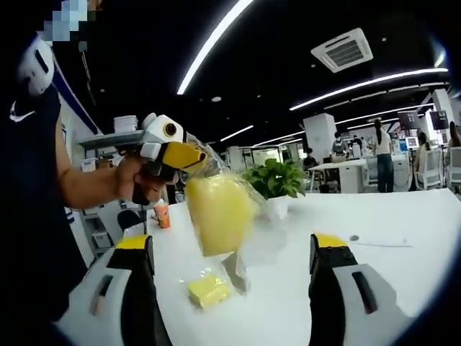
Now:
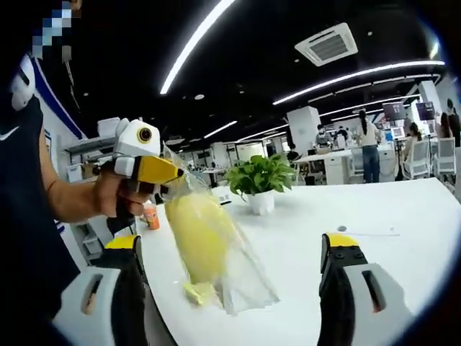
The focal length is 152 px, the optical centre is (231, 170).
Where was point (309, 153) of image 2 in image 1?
[324, 161]
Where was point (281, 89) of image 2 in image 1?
[297, 94]
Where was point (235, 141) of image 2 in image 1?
[251, 146]
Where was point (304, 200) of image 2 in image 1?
[317, 207]
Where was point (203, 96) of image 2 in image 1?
[220, 98]
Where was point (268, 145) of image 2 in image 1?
[284, 152]
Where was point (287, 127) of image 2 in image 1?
[303, 134]
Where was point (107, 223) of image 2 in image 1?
[118, 218]
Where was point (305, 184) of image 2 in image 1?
[319, 192]
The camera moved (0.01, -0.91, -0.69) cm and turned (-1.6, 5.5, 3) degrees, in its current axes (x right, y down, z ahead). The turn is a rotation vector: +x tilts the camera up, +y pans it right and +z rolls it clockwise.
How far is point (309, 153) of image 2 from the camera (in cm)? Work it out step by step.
Match in image 1: (324, 161)
Lens distortion: too large to triangulate
Depth ≈ 455.8 cm
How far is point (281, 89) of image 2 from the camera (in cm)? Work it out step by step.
Match in image 1: (297, 94)
Lens distortion: too large to triangulate
Depth ≈ 345.6 cm
